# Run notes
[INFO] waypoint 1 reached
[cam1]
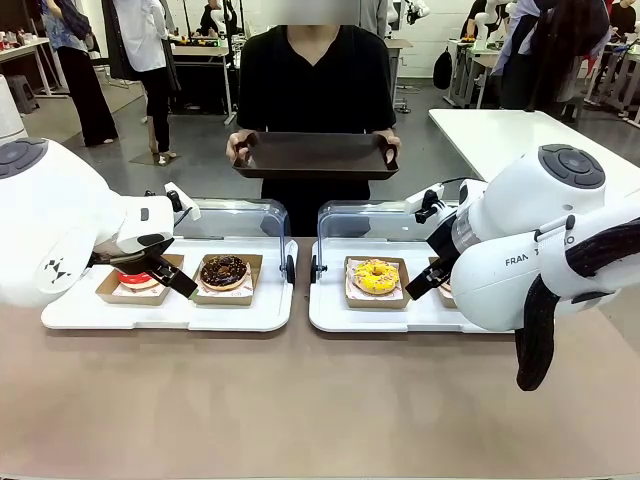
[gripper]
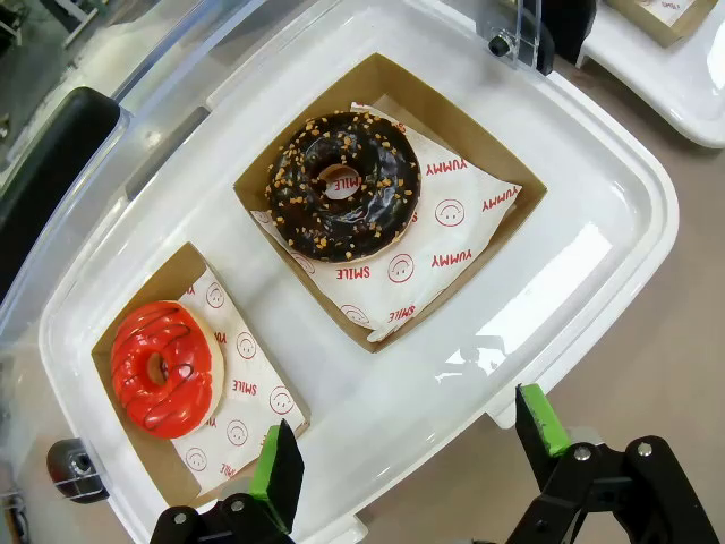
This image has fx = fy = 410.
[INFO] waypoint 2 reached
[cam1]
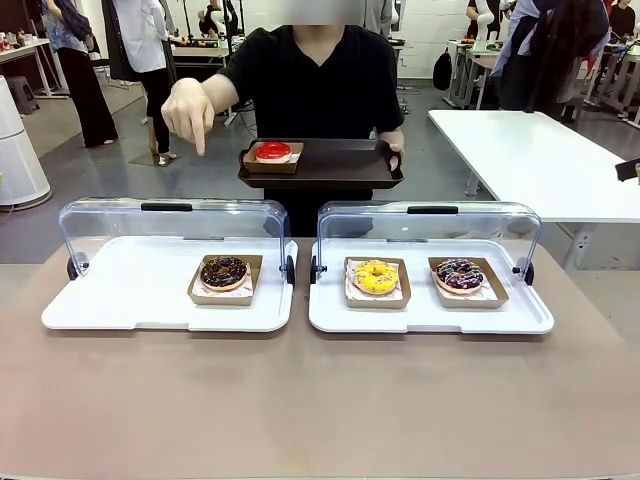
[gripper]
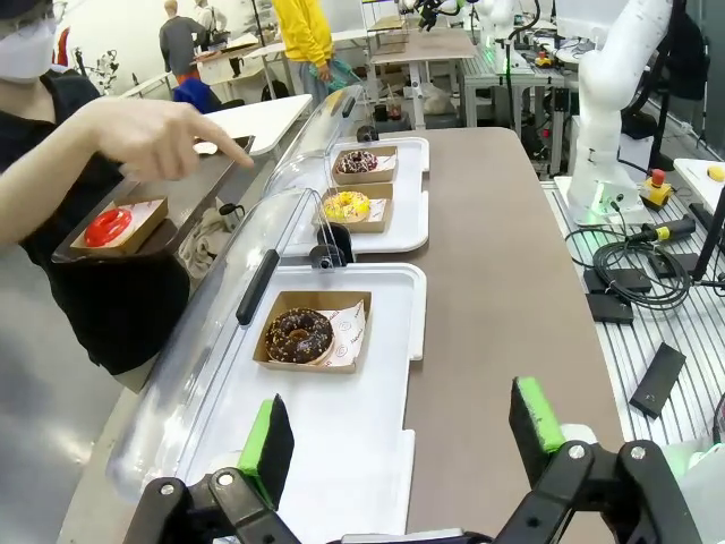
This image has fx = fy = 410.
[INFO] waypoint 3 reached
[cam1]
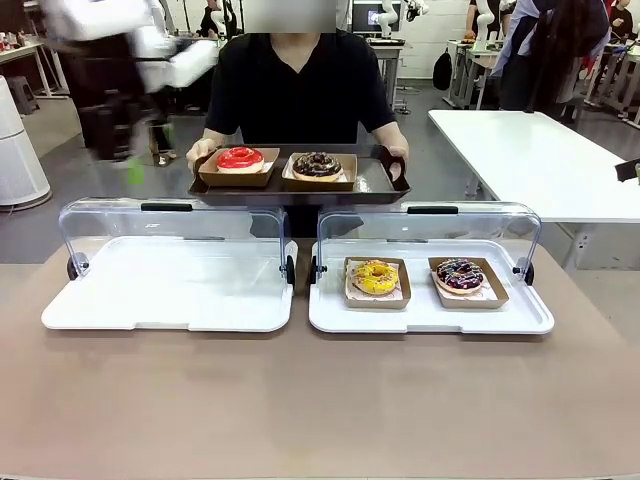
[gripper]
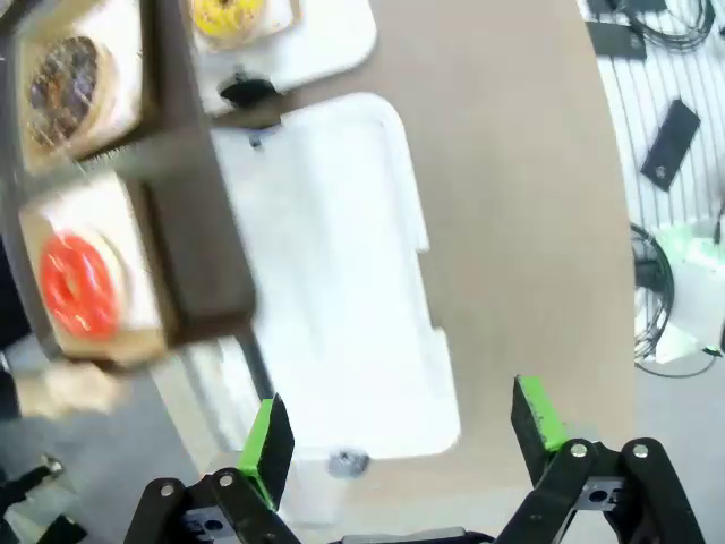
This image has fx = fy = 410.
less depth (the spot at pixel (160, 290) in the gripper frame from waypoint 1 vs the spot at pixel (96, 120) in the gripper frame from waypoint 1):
the spot at pixel (96, 120) in the gripper frame from waypoint 1
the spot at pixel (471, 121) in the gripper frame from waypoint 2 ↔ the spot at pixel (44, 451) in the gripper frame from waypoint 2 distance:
304.1 cm
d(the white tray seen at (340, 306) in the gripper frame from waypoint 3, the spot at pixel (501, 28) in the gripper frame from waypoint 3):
37.8 cm
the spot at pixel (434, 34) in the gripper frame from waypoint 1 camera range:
25.8 cm
